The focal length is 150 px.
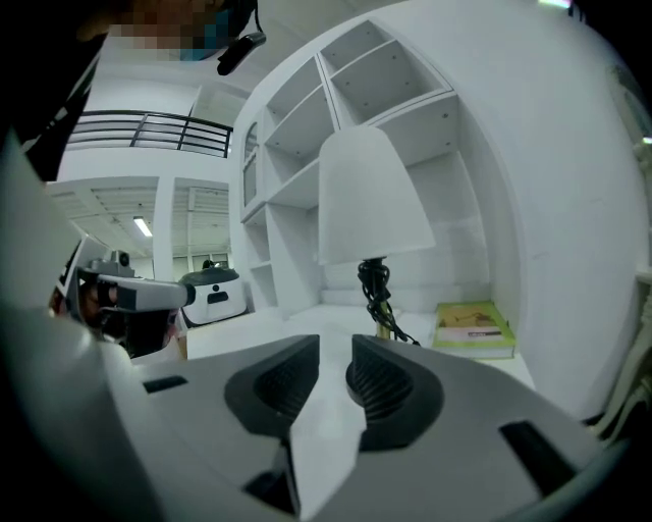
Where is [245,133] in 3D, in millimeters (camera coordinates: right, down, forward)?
(-534, -800, 749)

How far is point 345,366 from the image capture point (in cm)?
27.2

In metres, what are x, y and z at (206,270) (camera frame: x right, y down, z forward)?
(-0.983, 0.099, 1.045)

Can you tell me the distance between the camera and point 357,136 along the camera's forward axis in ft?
0.509

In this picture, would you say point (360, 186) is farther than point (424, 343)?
No

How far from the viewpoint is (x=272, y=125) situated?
643 millimetres

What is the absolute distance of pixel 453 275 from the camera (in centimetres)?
39.4

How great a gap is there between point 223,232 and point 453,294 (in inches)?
211.10

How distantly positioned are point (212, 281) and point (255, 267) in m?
0.628

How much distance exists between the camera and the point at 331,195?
165mm

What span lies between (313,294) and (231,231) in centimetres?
162.2

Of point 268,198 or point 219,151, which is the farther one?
point 219,151

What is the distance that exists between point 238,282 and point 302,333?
1033mm

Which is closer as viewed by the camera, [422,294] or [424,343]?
[424,343]

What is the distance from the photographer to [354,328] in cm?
42.7

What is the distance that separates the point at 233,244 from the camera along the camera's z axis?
5.545ft

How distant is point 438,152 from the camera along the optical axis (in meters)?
0.362

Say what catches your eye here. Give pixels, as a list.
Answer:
- green book [473,327]
